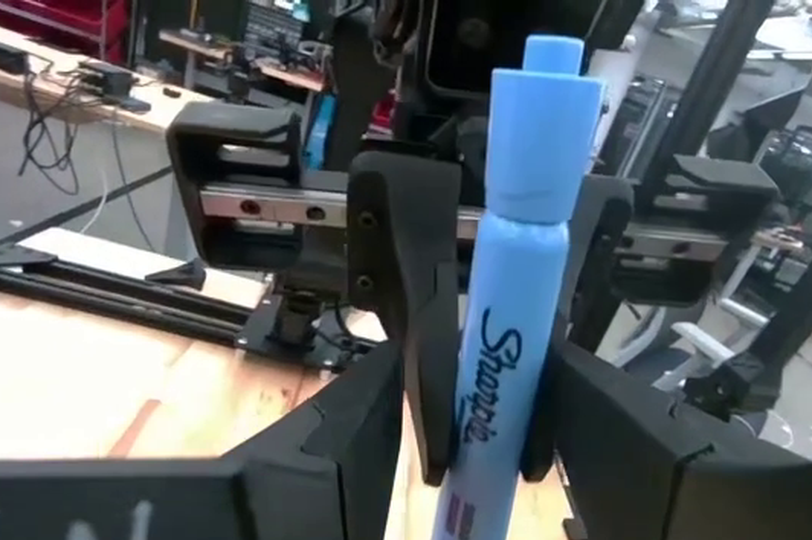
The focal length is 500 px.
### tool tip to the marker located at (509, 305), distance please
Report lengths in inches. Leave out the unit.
1.1

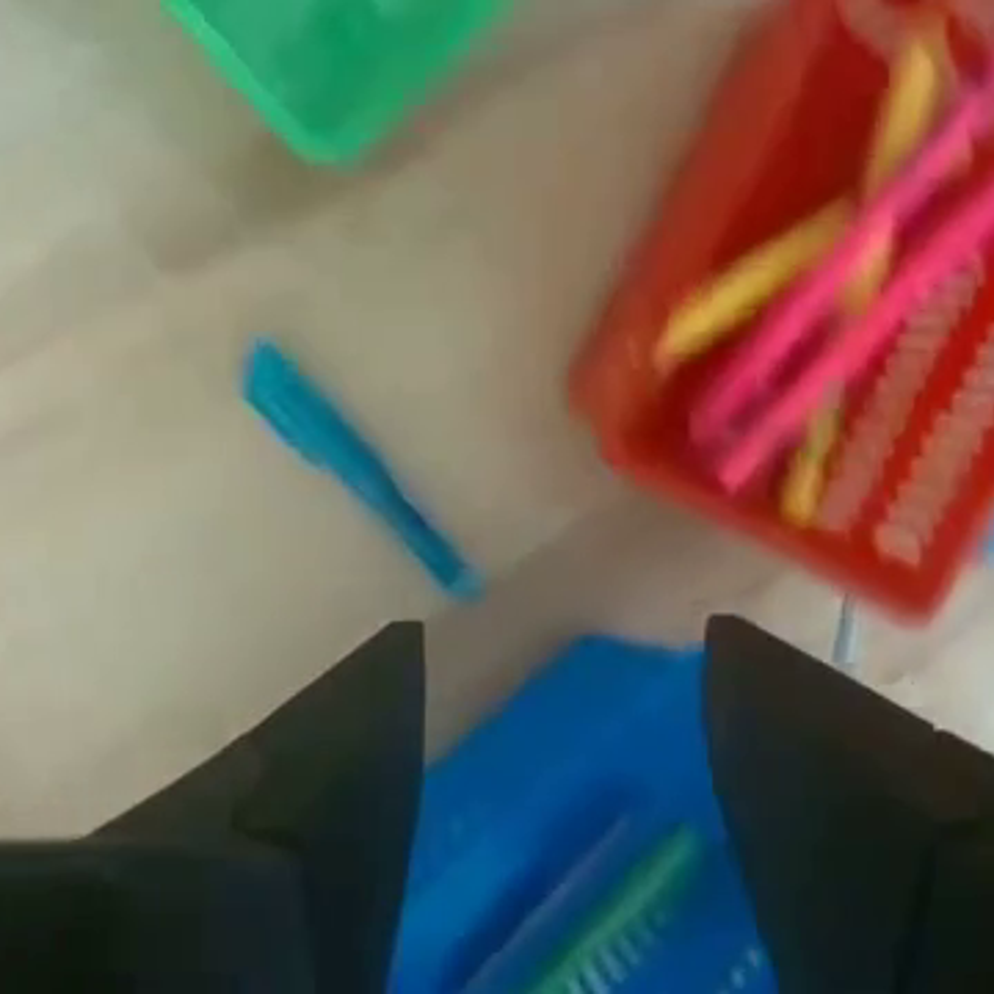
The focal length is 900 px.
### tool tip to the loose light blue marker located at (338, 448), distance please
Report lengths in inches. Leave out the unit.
5.3

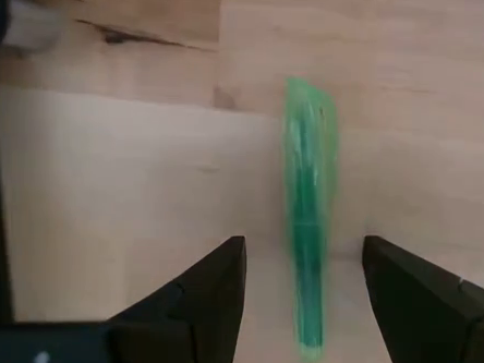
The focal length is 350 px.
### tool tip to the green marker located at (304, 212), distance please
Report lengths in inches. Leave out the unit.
0.5

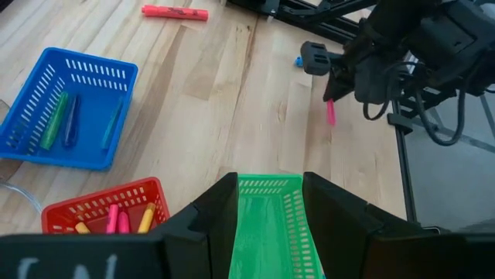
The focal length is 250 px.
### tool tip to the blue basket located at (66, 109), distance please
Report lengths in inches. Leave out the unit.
14.2

